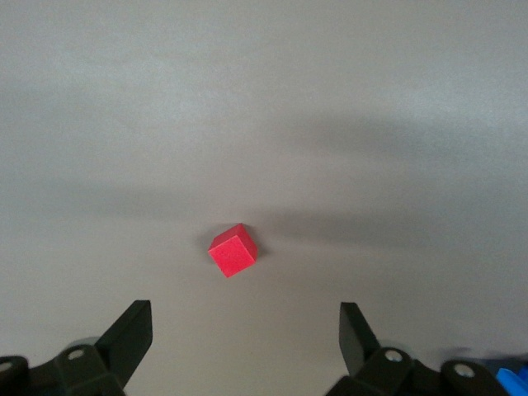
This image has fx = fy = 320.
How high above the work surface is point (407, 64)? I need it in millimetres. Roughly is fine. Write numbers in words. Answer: zero millimetres
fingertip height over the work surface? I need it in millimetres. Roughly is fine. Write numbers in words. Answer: one hundred seventy millimetres
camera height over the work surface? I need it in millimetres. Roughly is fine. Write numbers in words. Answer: three hundred twelve millimetres
